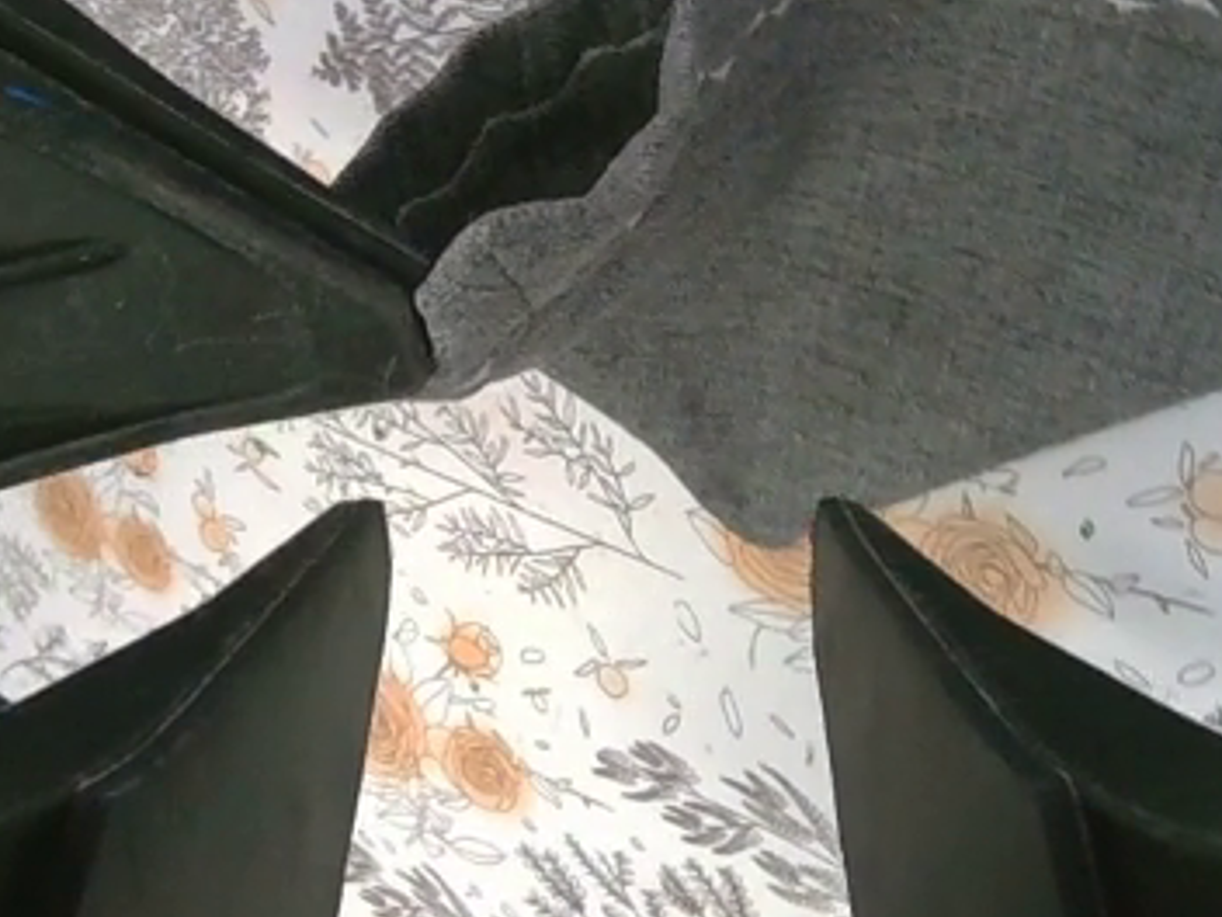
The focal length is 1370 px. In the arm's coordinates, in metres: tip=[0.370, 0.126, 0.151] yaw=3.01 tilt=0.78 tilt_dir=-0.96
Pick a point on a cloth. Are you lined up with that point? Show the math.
Cloth: at (1175, 50)
Spot straight below the gripper: (1000, 269)
Error right in the picture: about 0.026 m
Error up in the picture: about 0.042 m
Picture right, in the arm's axes = (cos(yaw), sin(yaw)) = (cos(3.01), sin(3.01)) = (-0.991, 0.131)
Picture up, in the arm's axes = (-sin(yaw), cos(yaw)) = (-0.131, -0.991)
Move = error right * picture right + error up * picture up = 0.026 * (-0.991, 0.131) + 0.042 * (-0.131, -0.991) = (-0.031, -0.038) m
New position = tip + move = (0.370, 0.126) + (-0.031, -0.038) = (0.339, 0.088) m
Distance to move = sqrt((-0.031)^2 + (-0.038)^2) = 0.049 m
Lined up (within 0.02 m)? 0.049 >= 0.02, so no
